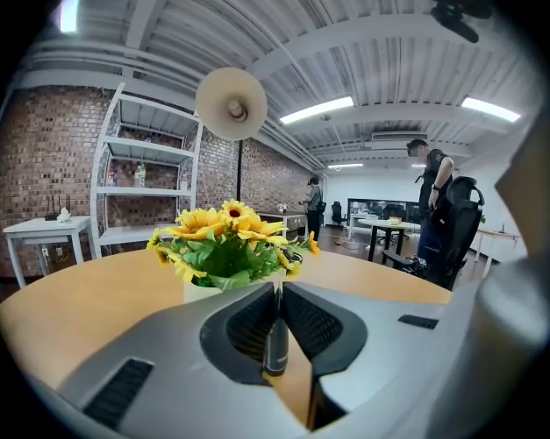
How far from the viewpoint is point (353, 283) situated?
0.29 metres

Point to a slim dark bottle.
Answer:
(275, 343)

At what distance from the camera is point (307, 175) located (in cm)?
490.8

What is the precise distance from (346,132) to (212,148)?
3365 millimetres

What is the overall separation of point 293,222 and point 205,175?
3044mm

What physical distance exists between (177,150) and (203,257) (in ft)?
4.92

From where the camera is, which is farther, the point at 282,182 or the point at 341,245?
the point at 282,182

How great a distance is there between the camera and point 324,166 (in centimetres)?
473.2

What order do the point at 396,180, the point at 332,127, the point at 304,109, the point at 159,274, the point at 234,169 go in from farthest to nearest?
the point at 396,180, the point at 332,127, the point at 234,169, the point at 304,109, the point at 159,274

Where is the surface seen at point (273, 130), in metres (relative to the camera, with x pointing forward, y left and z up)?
(2.572, 0.040, 1.949)

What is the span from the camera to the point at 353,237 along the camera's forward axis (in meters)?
3.79

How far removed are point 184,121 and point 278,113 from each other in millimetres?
2166

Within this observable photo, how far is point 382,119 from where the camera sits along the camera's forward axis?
1692mm

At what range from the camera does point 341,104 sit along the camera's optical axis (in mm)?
1355

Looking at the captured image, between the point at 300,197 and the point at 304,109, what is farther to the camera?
the point at 300,197

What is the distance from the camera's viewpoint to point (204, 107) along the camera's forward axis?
0.20 meters

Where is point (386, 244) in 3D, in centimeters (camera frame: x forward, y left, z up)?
(189.5, -193.7, -44.6)

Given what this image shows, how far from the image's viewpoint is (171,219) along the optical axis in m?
1.61
